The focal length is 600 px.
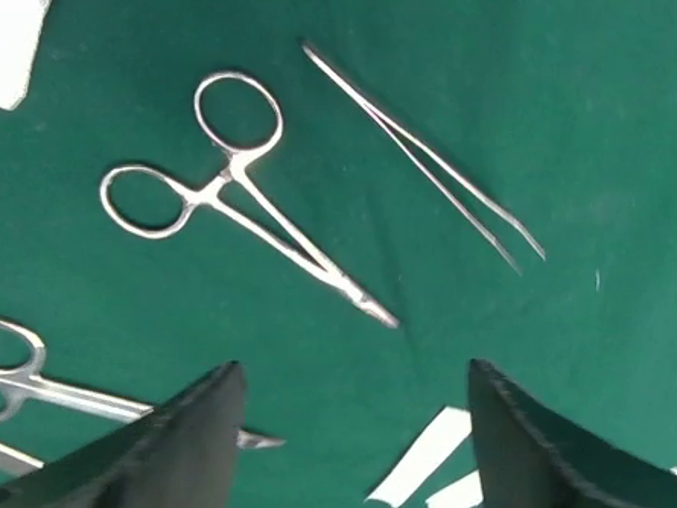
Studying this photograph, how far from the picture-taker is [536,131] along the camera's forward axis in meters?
0.21

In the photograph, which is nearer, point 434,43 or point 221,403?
point 221,403

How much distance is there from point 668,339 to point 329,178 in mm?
198

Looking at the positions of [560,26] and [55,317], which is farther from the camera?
[55,317]

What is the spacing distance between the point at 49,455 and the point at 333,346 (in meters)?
0.12

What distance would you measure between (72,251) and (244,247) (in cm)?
5.5

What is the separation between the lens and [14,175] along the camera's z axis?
0.18m

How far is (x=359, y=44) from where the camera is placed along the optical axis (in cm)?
17.9

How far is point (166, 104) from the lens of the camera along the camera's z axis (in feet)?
0.59

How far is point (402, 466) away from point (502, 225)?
142 millimetres

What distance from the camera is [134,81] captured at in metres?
0.17

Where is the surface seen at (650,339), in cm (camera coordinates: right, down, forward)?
(15.4, 4.2, 27.9)

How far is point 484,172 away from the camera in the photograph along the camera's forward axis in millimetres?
212

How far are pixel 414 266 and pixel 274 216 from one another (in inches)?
2.32

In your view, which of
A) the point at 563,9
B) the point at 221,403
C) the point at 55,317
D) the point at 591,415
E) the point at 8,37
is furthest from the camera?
the point at 591,415

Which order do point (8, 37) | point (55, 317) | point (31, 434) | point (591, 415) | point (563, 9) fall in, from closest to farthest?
point (8, 37) → point (563, 9) → point (55, 317) → point (31, 434) → point (591, 415)

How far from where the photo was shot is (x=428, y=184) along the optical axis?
21.0cm

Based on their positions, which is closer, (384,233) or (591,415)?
(384,233)

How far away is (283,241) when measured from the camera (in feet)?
0.70

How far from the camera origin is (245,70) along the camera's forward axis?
0.583ft

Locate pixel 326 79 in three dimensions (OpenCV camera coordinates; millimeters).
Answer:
(-3, -53, 183)

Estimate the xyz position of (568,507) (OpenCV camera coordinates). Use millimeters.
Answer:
(28, 31, 68)

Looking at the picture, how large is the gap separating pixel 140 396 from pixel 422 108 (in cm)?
15.6
